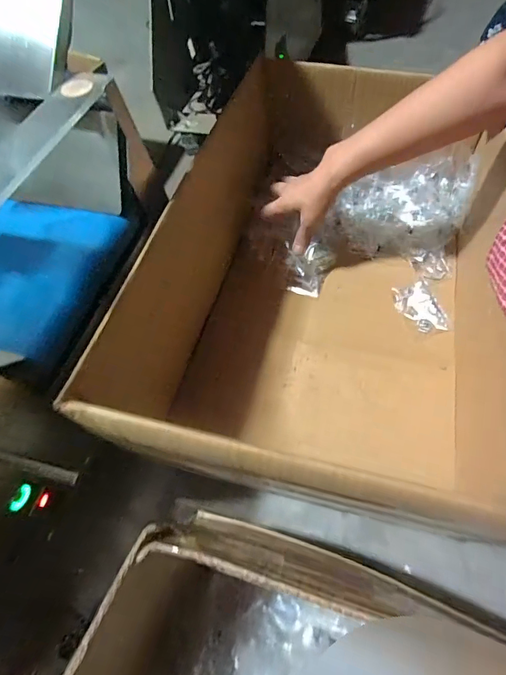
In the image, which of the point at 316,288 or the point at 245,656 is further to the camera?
the point at 316,288

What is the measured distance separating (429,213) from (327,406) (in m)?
0.36

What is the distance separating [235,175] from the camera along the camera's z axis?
2.114ft

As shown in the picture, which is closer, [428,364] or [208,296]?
[428,364]

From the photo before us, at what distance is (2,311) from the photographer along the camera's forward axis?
14.47 inches

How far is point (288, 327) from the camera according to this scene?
1.941ft

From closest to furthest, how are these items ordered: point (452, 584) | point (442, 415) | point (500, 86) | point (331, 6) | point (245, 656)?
point (500, 86) → point (245, 656) → point (452, 584) → point (442, 415) → point (331, 6)

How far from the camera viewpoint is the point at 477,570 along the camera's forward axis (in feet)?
1.47

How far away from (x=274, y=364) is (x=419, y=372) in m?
0.20

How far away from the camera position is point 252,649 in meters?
0.39

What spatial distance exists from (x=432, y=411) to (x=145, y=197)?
435 mm

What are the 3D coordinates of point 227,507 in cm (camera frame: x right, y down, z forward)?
(-2.5, 19.2, 51.6)

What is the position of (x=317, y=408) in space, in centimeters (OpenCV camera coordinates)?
(8.8, 8.8, 53.5)

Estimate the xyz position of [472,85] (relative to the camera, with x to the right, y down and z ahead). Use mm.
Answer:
(195, -223, 296)

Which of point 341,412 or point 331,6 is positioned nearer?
point 341,412

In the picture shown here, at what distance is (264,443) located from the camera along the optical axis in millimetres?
509

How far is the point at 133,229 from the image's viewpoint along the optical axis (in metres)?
0.42

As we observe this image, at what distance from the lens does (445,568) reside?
45.6 centimetres

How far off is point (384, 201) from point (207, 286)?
1.067ft

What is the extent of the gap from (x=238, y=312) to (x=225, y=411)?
0.14 m

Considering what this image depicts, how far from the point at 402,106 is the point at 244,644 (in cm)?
51.7

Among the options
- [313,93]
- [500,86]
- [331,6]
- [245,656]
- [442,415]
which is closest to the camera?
[500,86]

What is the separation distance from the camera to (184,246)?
0.61 meters
